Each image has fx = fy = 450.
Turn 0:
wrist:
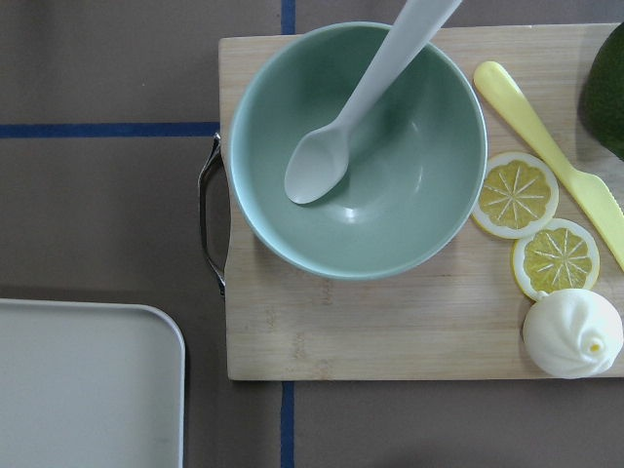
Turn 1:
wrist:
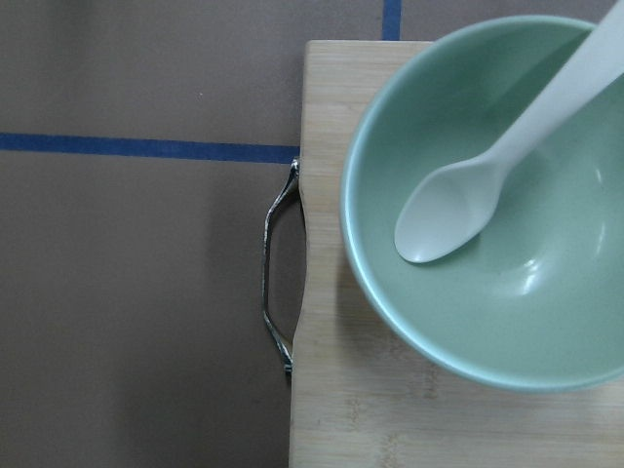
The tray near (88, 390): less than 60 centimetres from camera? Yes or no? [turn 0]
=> Yes
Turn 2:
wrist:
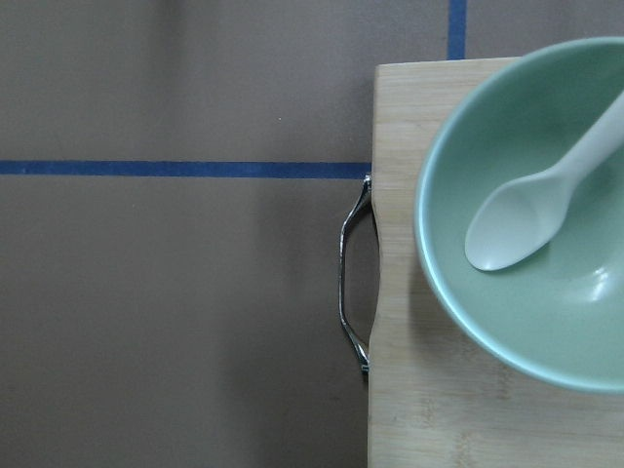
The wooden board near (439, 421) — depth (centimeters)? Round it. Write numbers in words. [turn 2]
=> Twenty-five centimetres
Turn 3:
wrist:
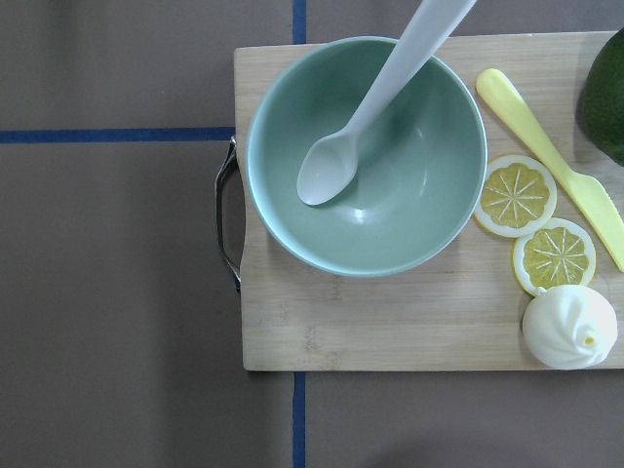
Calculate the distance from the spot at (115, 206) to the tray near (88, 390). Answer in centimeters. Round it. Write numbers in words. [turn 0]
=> Fourteen centimetres
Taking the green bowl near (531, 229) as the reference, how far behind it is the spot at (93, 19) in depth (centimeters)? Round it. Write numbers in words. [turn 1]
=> Five centimetres
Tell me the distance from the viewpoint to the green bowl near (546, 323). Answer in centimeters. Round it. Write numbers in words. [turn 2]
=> Twenty-one centimetres
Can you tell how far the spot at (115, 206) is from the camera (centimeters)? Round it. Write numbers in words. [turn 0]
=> Thirty-three centimetres
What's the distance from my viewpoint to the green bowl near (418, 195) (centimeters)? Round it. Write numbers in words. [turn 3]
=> Twenty-nine centimetres
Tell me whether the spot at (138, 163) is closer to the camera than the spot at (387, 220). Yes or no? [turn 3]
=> No
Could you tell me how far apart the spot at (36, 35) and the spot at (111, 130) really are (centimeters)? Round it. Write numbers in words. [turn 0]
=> Nine centimetres
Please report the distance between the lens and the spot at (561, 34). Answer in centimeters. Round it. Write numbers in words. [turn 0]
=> Thirty centimetres
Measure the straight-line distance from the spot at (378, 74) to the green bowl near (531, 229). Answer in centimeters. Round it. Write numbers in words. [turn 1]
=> Eleven centimetres
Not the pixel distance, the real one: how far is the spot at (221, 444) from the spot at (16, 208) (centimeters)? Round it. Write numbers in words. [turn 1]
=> Eighteen centimetres
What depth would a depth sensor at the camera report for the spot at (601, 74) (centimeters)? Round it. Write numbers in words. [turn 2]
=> Nineteen centimetres
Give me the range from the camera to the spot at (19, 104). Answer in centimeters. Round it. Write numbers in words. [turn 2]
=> Thirty-two centimetres
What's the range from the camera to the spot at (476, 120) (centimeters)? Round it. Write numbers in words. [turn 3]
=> Twenty-five centimetres
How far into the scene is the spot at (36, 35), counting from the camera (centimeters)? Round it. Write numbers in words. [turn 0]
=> Thirty-three centimetres
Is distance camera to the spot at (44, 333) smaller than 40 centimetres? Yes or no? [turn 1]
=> Yes
